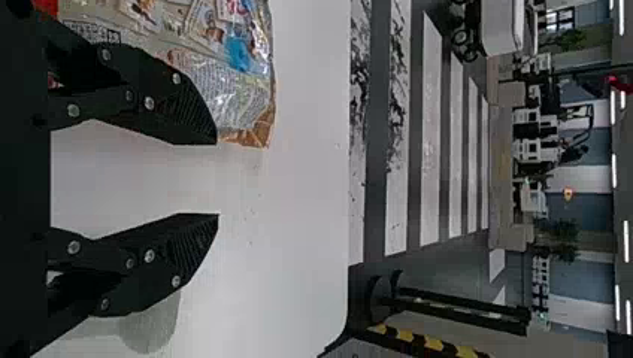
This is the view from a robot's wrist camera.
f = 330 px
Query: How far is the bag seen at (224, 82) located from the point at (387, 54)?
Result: ~238.6 centimeters
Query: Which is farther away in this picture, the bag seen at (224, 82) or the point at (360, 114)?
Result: The point at (360, 114), I'd say.
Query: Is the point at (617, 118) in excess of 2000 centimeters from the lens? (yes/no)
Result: No
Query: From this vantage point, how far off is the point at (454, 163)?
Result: I'd say 392.2 centimeters.
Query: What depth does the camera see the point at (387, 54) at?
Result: Estimated at 244.4 centimeters.
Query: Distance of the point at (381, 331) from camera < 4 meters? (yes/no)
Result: Yes
